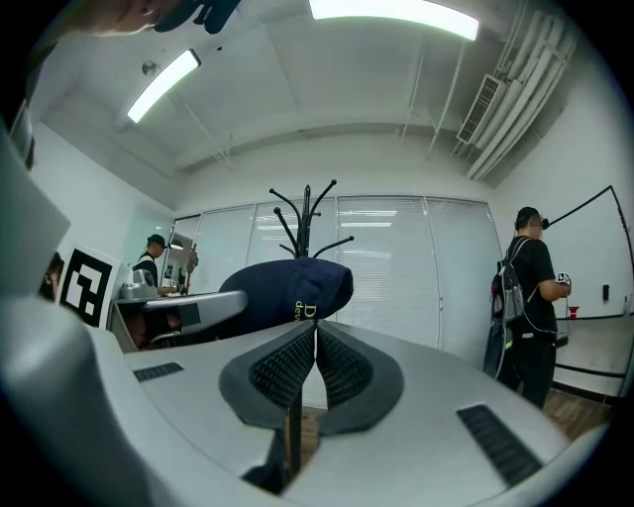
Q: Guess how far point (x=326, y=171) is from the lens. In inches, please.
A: About 70.5 inches.
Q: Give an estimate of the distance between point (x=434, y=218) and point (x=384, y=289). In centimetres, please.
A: Somewhere around 102.2 centimetres.
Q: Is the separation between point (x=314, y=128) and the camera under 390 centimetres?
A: yes
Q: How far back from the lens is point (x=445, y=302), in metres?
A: Close to 1.247 metres.
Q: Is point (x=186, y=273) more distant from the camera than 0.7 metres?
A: yes
